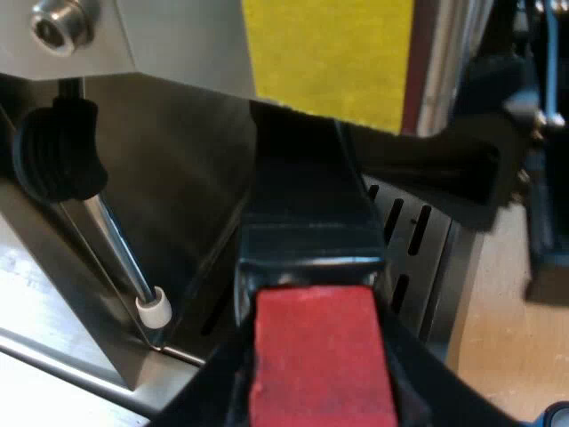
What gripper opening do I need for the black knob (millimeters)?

It measures about 22 millimetres.

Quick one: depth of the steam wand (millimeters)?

193 millimetres, roughly.

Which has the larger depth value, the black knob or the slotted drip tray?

The slotted drip tray is the farther one.

